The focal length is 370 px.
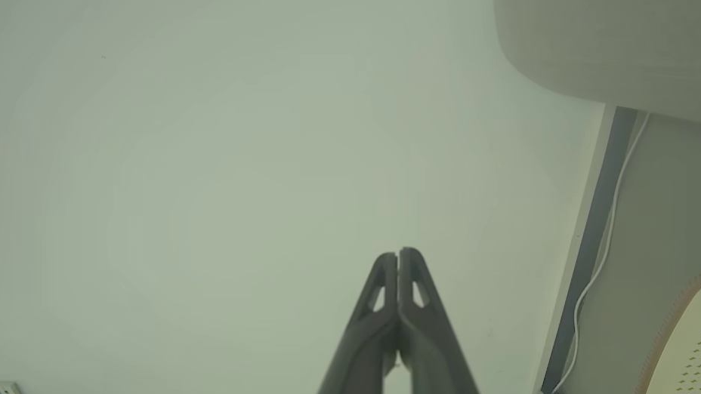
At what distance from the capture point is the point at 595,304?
762 millimetres

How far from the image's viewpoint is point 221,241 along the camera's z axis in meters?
0.754

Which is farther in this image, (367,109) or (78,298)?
(78,298)

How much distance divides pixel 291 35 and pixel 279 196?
0.912ft

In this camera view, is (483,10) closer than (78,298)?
Yes

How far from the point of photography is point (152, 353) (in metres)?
0.840

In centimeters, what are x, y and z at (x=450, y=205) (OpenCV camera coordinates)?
(20.1, 1.7, 74.0)

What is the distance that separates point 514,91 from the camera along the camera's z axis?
0.670m

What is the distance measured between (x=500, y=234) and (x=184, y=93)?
65.0 cm

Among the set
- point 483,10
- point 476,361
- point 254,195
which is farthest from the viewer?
point 476,361

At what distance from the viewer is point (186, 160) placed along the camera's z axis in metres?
0.698

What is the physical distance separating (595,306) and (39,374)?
125.8 cm

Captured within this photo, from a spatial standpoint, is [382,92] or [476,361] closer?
[382,92]

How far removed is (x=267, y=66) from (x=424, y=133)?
0.290 m

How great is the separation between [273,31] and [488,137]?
417 millimetres

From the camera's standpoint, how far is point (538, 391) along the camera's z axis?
35.42 inches

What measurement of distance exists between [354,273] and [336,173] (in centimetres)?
22.2

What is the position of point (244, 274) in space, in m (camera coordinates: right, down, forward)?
(-0.218, 0.159, 0.780)

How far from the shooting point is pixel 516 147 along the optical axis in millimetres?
704

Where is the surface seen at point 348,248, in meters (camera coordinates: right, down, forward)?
(-0.006, 0.107, 0.765)

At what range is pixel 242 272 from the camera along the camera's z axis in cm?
77.7

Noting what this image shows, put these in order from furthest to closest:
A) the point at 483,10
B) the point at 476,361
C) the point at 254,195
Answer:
the point at 476,361, the point at 254,195, the point at 483,10

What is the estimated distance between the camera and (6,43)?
62.6cm
